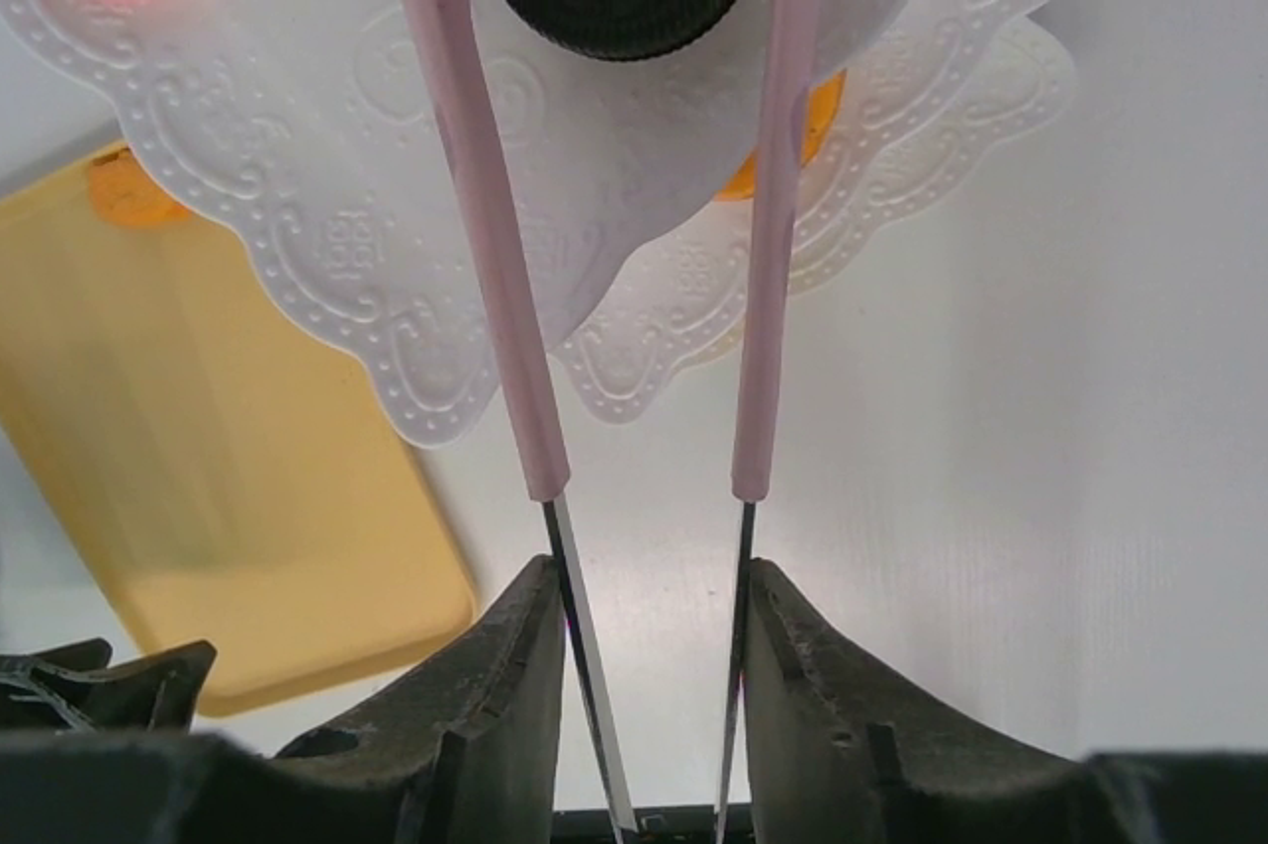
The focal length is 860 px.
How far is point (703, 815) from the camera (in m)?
0.509
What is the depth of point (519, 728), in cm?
8.4
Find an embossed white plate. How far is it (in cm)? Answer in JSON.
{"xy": [266, 89], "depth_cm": 15.8}
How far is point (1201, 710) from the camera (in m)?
0.445
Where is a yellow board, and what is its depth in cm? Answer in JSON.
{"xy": [212, 453], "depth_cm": 47.2}
